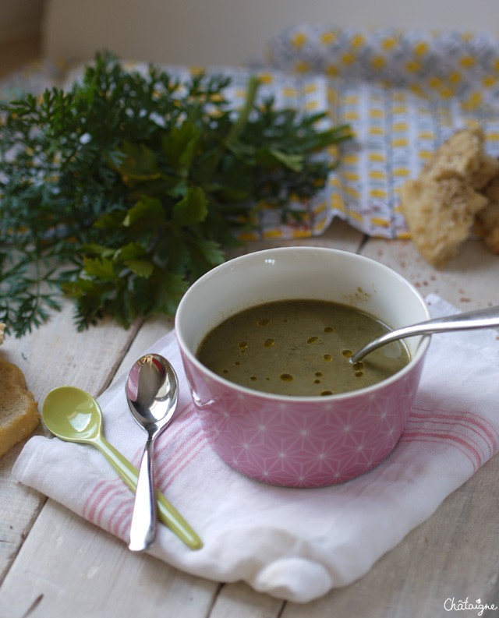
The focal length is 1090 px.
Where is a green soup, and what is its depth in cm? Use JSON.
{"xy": [300, 348], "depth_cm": 58.8}
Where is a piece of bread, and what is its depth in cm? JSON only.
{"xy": [440, 215], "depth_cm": 75.3}
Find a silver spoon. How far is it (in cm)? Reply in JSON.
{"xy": [153, 419], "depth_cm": 59.8}
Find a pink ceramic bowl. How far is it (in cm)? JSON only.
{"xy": [299, 420], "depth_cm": 52.3}
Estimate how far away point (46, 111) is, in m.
0.713
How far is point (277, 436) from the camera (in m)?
0.533
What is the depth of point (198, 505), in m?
0.552
